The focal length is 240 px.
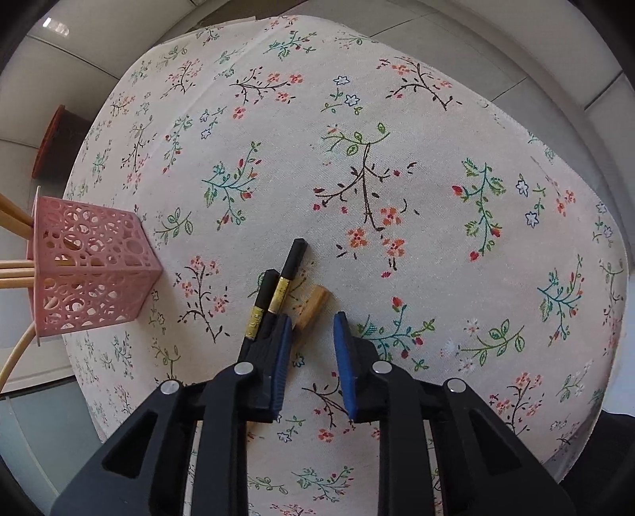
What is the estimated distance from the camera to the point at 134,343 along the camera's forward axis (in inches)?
6.74

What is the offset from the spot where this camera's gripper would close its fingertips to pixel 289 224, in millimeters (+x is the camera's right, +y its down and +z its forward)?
(-14, -57, 1)

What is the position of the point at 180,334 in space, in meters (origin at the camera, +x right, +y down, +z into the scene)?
(-0.096, 0.052, 0.153)

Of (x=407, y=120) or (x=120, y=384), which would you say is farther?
(x=120, y=384)

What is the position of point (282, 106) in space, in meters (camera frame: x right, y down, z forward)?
(-0.019, -0.099, 0.133)

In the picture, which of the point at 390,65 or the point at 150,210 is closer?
the point at 390,65

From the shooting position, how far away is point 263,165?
13.5 cm

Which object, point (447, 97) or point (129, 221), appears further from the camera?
point (129, 221)

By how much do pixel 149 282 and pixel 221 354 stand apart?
0.255ft

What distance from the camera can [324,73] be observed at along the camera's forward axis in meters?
0.125

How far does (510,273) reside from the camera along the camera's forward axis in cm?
9.8

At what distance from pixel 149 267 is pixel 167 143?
0.105 metres

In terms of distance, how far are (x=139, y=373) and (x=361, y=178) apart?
24.6 cm

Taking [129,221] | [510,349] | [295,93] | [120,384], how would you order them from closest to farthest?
[510,349] < [295,93] < [129,221] < [120,384]

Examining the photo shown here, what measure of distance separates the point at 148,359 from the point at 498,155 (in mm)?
295

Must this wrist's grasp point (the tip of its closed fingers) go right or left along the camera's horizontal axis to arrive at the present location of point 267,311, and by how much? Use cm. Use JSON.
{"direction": "left", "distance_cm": 2.5}

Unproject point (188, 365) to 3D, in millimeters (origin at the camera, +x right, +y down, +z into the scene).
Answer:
(-92, 76, 152)

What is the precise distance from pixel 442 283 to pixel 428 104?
0.102m

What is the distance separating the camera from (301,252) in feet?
0.413

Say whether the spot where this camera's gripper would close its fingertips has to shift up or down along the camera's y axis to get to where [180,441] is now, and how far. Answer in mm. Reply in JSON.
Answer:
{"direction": "down", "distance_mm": 19}

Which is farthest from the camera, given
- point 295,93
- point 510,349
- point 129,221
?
point 129,221

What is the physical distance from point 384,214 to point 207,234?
0.107 metres

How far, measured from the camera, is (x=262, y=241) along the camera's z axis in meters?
0.134

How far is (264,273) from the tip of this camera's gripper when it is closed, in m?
0.042

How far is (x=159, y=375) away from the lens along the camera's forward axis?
16.2 cm

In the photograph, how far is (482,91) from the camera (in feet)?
0.322

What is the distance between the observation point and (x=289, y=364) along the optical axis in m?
0.130
